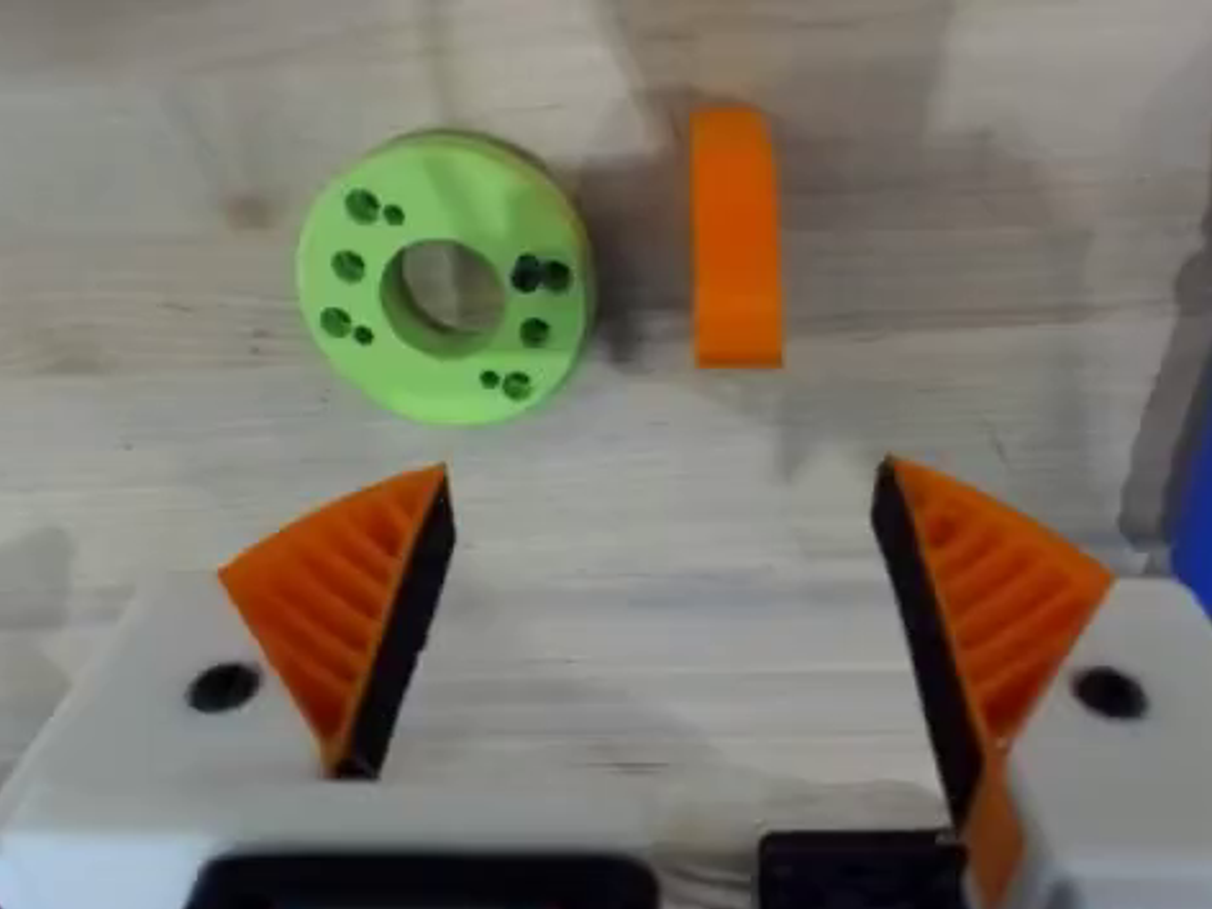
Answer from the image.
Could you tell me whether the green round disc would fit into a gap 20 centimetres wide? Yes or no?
yes
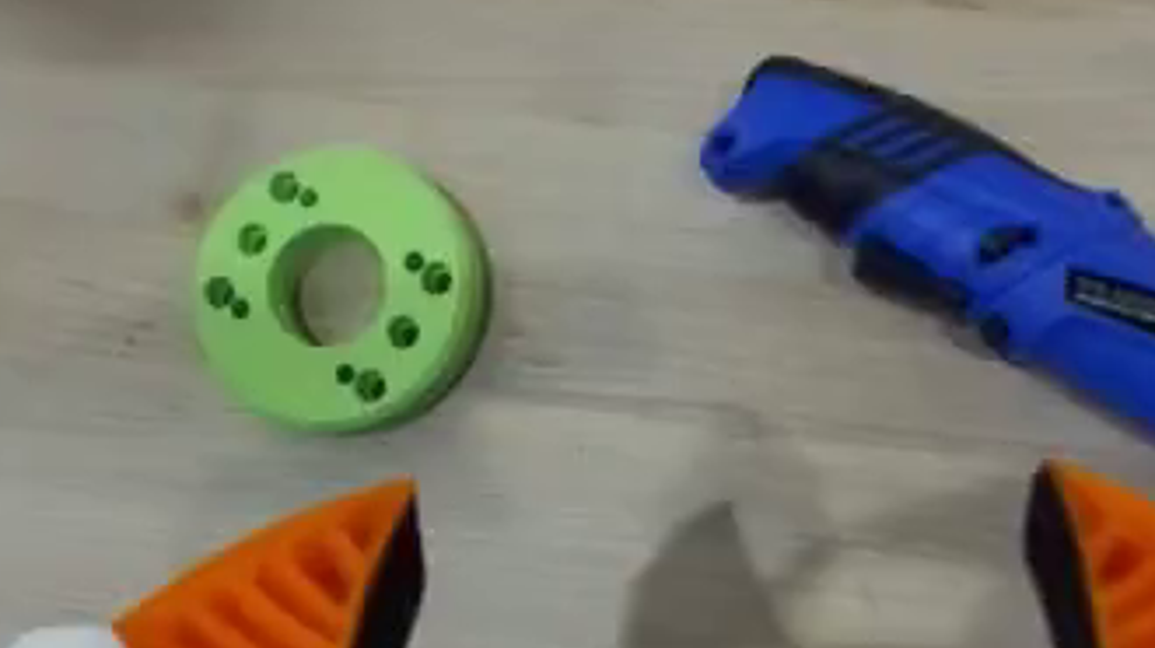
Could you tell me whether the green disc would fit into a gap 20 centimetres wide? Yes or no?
yes
